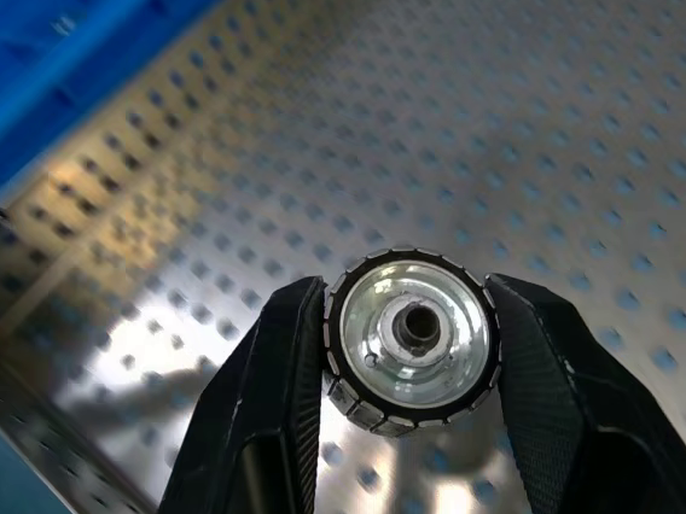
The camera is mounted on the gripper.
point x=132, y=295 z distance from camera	197 millimetres
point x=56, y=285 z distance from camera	205 millimetres
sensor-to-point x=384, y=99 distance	229 millimetres
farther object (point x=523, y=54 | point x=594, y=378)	point x=523, y=54
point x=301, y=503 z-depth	69 millimetres
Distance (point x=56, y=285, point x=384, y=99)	171 millimetres
